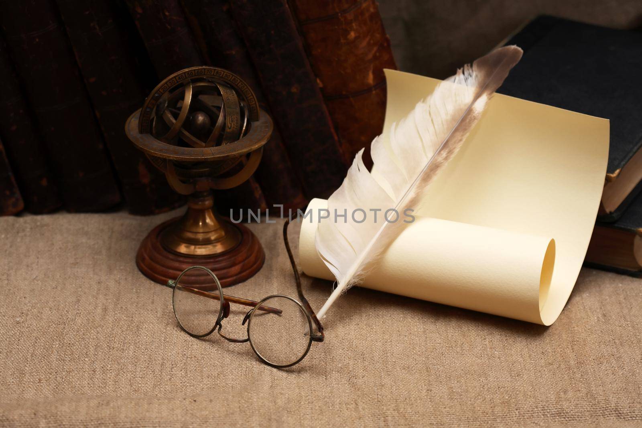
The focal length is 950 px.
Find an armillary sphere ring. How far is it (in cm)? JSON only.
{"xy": [202, 153], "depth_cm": 68.6}
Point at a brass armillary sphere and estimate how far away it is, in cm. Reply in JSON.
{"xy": [198, 164], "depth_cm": 72.0}
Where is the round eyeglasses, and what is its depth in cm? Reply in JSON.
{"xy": [263, 319], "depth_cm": 67.5}
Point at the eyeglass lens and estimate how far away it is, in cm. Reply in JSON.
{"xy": [280, 332], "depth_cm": 67.2}
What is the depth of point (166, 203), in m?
0.86
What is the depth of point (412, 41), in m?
0.97
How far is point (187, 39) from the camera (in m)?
0.77
